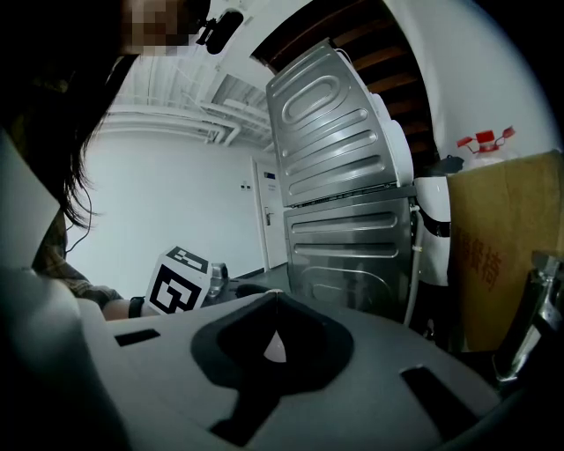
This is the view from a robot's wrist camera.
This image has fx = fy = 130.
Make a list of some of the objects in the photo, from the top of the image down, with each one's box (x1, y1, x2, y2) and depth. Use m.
1. silver metal appliance: [266, 41, 415, 321], 0.419 m
2. white door: [256, 162, 287, 269], 2.353 m

